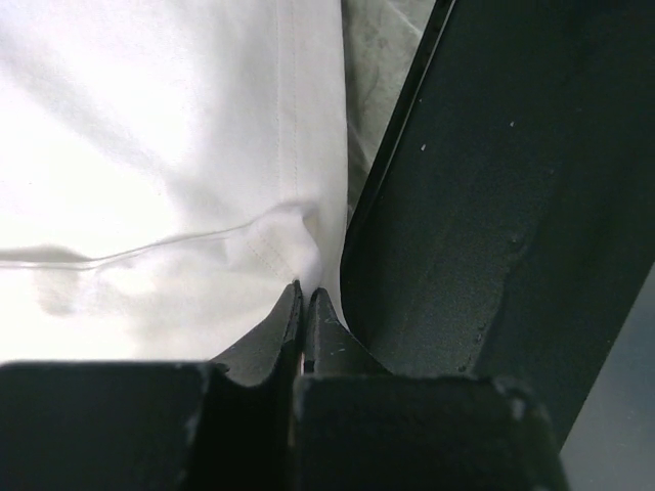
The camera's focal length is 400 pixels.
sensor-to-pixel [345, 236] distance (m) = 0.169
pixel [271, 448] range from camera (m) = 0.060
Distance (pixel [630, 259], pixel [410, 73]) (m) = 0.119
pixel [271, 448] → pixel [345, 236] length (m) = 0.116
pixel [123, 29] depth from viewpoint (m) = 0.161
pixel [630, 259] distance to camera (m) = 0.164
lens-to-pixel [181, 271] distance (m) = 0.168
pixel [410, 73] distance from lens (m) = 0.160
